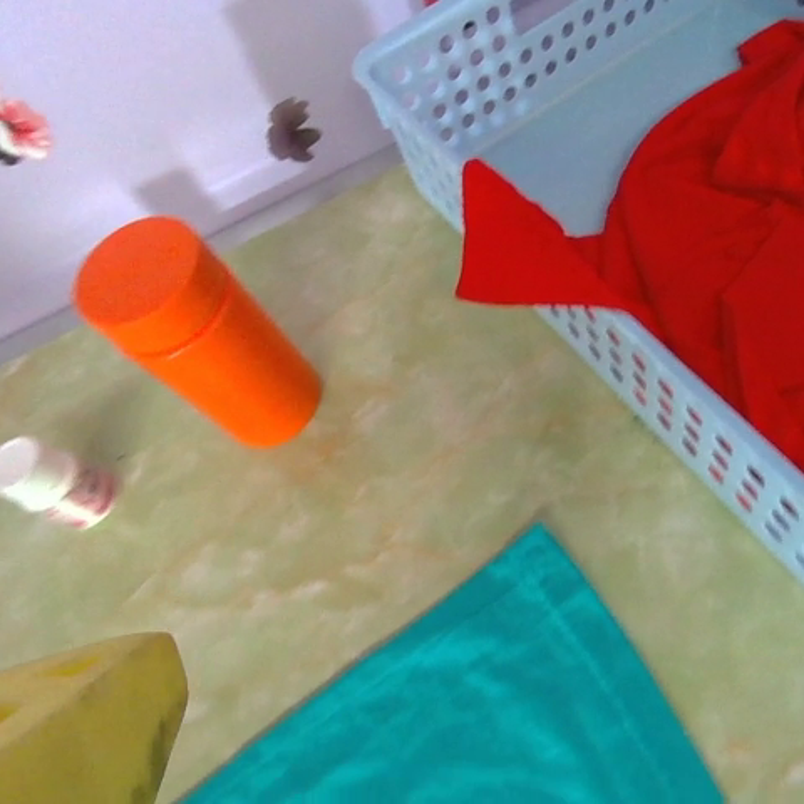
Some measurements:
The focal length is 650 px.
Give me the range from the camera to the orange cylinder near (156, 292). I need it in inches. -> 9.1 in
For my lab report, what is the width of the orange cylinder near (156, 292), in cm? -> 4.7 cm
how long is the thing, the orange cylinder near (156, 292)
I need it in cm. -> 11.7 cm
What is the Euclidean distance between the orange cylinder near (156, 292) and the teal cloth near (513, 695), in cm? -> 19.8 cm
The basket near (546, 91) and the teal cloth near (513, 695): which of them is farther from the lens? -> the basket
